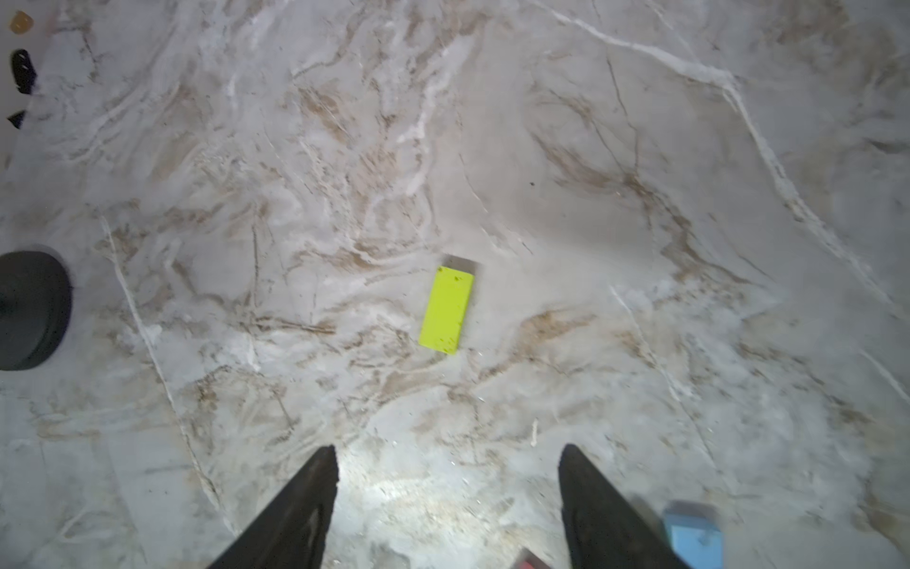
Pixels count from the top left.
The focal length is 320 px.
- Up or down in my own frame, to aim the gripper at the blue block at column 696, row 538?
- Down.
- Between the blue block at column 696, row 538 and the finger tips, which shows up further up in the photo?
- The finger tips.
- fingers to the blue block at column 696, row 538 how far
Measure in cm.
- Around 22.0 centimetres.
